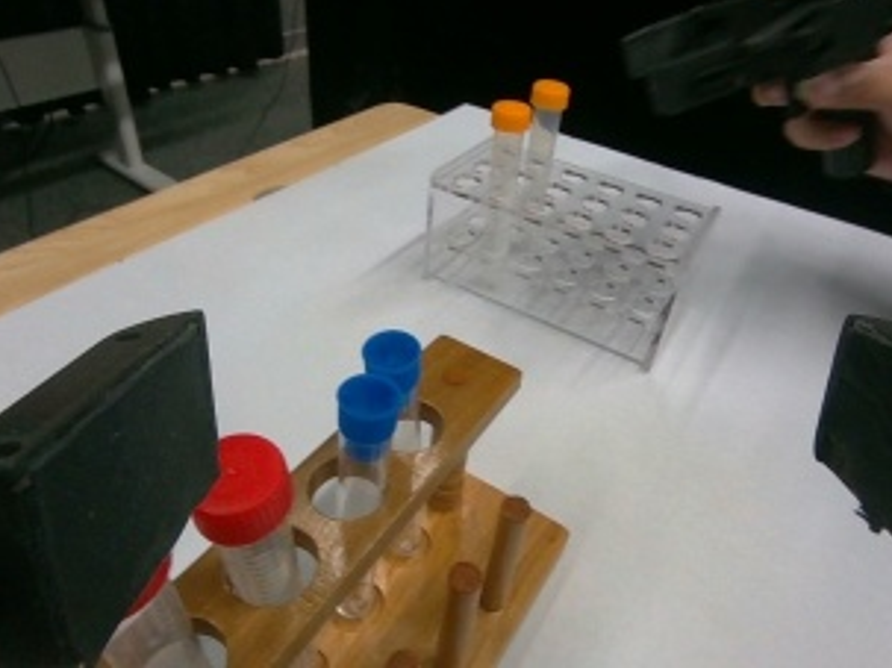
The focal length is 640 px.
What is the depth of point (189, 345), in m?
0.080
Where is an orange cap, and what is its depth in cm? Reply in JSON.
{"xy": [510, 113], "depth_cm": 33.6}
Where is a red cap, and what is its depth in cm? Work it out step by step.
Position in the image: (242, 513)
Edges: (230, 545), (266, 440)
Size in pixels = √((266 - 230)² + (545 - 440)²) = 111 px
True size ≈ 2.2 cm
Distance = focal length · true size / size in pixels = 640 · 2.2 / 111 = 12.7 cm
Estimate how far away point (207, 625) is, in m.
0.151
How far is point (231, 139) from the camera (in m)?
2.015
